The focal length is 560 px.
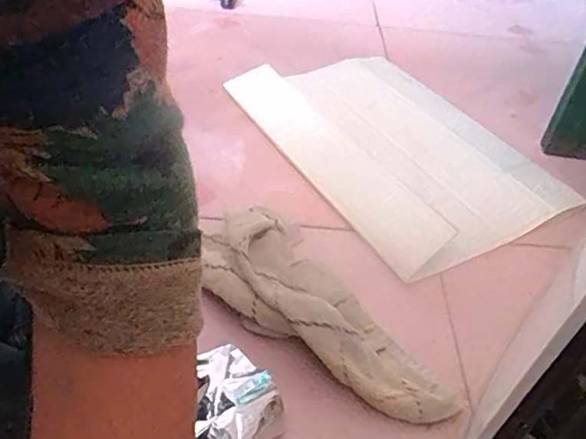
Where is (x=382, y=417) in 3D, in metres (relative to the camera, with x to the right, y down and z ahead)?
(0.080, 0.179, 0.502)

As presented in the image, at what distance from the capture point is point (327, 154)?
73.8 cm

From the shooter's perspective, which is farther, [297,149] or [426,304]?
[297,149]

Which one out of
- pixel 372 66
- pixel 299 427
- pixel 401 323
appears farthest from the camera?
pixel 372 66

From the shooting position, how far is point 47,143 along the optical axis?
0.175 metres

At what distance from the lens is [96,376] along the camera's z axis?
204 millimetres

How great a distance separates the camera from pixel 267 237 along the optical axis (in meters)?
0.586

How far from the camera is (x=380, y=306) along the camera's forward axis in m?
0.618

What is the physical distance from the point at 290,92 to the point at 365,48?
0.310m

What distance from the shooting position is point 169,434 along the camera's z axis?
213 mm

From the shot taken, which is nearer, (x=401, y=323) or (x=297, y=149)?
(x=401, y=323)

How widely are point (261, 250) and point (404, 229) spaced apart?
0.175 meters

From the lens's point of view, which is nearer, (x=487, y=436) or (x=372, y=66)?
(x=487, y=436)

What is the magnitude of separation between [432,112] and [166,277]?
71.2cm

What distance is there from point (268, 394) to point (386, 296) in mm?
207

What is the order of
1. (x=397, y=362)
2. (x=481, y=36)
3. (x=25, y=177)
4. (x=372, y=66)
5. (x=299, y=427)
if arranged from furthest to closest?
(x=481, y=36) → (x=372, y=66) → (x=397, y=362) → (x=299, y=427) → (x=25, y=177)

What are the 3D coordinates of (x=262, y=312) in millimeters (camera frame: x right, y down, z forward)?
(-29, 89, 529)

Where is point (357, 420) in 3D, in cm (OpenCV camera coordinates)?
(5.7, 18.1, 50.1)

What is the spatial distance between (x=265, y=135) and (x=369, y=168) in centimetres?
16.1

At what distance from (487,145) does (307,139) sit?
259mm

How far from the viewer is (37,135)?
0.568 feet

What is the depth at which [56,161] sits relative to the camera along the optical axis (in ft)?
0.587

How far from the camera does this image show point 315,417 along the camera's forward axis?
495 millimetres
